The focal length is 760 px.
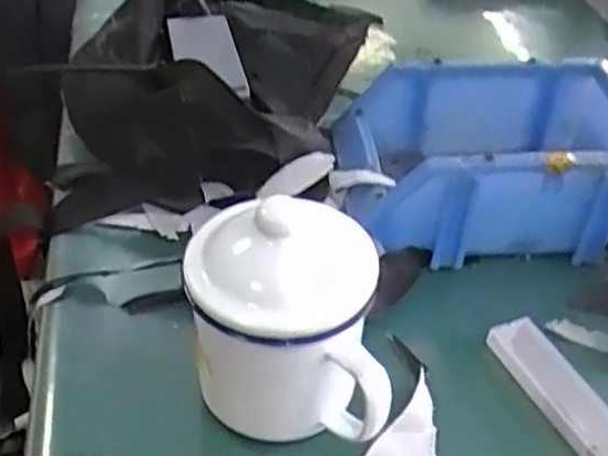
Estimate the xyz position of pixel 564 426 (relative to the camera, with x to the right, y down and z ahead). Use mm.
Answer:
(126, 97, 368)

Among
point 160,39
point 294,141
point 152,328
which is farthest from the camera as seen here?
point 160,39

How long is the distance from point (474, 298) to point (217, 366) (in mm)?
176

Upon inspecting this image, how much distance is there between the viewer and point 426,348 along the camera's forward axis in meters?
0.416

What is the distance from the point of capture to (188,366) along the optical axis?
0.421 m

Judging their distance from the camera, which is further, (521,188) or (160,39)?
(160,39)

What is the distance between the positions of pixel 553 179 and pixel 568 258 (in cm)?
6.7

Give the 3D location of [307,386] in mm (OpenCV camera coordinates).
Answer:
(2, 74, 349)

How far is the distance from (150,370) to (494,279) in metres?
0.212

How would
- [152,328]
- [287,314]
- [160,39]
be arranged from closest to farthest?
[287,314]
[152,328]
[160,39]

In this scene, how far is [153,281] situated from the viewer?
42.9 centimetres

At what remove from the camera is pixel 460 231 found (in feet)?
1.464

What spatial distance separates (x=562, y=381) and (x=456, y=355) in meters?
0.057

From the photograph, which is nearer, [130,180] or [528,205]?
[528,205]

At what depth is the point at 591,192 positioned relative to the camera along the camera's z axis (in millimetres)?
438

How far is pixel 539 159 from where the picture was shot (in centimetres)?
42.4

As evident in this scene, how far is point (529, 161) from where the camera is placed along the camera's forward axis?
0.423 m

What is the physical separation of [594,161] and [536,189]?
33 mm

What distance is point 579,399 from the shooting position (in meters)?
0.374

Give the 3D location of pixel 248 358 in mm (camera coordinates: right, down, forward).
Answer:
(-25, 60, 344)

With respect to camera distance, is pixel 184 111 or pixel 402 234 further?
pixel 184 111

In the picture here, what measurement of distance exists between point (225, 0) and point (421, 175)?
381 millimetres

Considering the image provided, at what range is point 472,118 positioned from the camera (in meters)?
0.534
